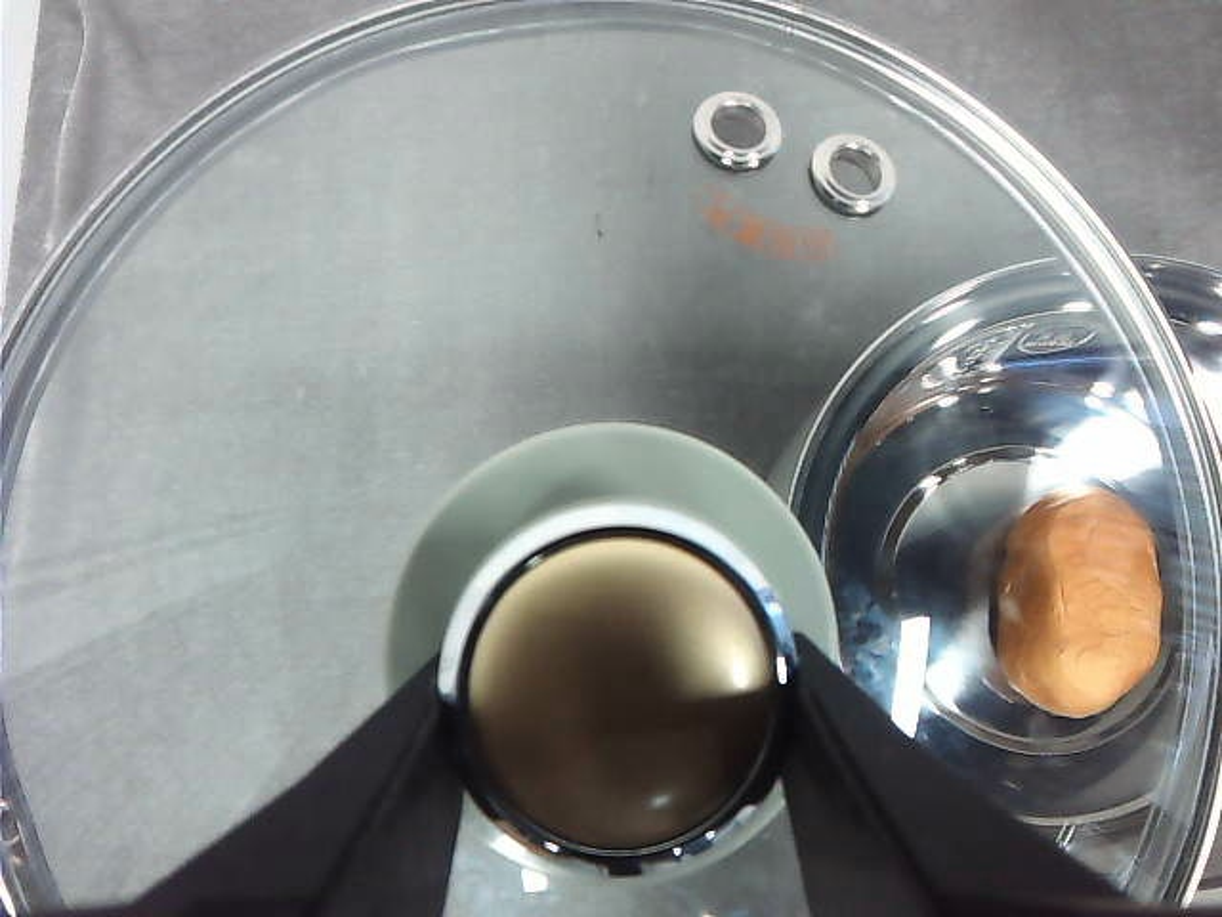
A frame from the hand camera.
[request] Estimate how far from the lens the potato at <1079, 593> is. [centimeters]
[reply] 33.3 cm
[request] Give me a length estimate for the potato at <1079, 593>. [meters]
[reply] 0.090 m
